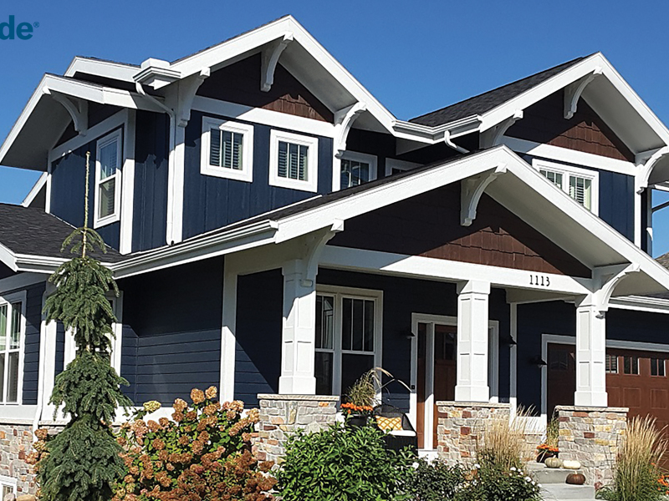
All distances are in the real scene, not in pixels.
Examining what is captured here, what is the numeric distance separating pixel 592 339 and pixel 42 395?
727 centimetres

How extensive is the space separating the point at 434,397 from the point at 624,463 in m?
3.07

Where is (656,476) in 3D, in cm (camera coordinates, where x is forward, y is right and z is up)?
(1335, 402, -282)

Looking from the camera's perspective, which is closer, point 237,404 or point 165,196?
point 237,404

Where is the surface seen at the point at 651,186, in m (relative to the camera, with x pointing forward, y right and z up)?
(19.28, 5.71, 1.15)

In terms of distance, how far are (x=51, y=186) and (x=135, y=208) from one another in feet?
11.4

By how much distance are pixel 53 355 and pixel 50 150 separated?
16.4 feet

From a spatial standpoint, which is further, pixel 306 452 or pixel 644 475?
pixel 644 475

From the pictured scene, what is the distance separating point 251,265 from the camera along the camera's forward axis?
41.2 ft

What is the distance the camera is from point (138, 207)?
14549 mm

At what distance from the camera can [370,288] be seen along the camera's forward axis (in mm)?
14646

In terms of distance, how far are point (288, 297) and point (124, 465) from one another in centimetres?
246

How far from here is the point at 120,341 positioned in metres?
14.2

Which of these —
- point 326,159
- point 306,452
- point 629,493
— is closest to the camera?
point 306,452

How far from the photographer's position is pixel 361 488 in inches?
411

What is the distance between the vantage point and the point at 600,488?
13.8 meters

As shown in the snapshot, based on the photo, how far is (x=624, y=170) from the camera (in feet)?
59.6

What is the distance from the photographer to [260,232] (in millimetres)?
10901

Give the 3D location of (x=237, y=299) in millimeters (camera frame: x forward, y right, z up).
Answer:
(13127, -1196, -605)

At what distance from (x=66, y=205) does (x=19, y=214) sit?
73 centimetres

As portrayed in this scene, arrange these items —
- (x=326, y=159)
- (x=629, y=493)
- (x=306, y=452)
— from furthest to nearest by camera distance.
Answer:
(x=326, y=159) > (x=629, y=493) > (x=306, y=452)

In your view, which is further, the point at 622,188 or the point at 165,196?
the point at 622,188

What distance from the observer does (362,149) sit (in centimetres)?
1628
